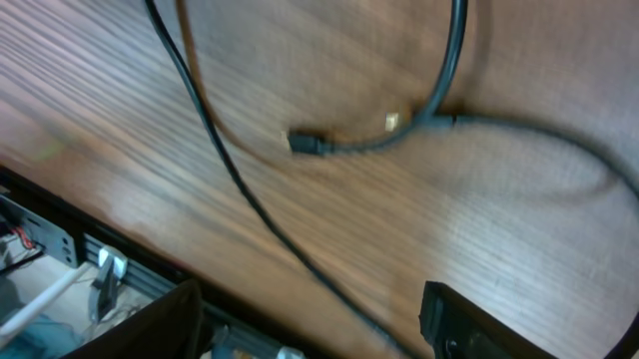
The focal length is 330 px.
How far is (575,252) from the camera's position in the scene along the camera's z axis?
180 millimetres

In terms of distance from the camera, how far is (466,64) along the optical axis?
5.73 inches

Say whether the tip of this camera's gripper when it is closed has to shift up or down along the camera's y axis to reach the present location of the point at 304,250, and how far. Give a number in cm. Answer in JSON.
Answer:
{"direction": "down", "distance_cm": 2.1}

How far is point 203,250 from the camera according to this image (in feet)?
0.97

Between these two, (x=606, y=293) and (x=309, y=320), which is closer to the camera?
(x=606, y=293)

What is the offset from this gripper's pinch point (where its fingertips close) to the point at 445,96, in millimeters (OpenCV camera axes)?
(63, -75, 61)

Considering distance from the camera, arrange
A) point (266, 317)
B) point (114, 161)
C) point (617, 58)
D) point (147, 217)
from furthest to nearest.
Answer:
point (266, 317) > point (147, 217) > point (114, 161) > point (617, 58)

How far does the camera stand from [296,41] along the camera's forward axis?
16.4 centimetres

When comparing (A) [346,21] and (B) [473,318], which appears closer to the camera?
(B) [473,318]

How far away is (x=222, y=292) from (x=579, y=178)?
12.01 inches

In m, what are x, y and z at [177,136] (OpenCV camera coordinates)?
(-0.098, -0.030, 0.227)

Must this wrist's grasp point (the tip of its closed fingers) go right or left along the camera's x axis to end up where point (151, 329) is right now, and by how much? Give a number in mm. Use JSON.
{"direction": "left", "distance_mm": 34}

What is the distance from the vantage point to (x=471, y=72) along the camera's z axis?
0.481ft

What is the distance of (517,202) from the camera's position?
0.17 meters

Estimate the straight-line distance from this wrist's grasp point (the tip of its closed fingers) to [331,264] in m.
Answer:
0.16

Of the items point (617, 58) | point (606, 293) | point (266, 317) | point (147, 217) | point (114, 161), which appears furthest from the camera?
point (266, 317)

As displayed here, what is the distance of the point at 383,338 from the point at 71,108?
31.7cm

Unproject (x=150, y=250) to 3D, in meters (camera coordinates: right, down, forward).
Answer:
(-0.168, 0.073, 0.326)

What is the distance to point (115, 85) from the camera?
21.8cm

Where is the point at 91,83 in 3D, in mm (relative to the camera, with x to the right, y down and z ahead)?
(-157, -67, 224)

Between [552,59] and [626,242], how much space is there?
11.1cm

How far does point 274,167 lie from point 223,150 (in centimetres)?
3.7

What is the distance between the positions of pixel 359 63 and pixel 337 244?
13.1cm

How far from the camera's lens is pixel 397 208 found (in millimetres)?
202

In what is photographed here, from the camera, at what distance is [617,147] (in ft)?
0.48

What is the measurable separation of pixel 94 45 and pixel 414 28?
19.6 cm

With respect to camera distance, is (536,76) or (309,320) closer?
(536,76)
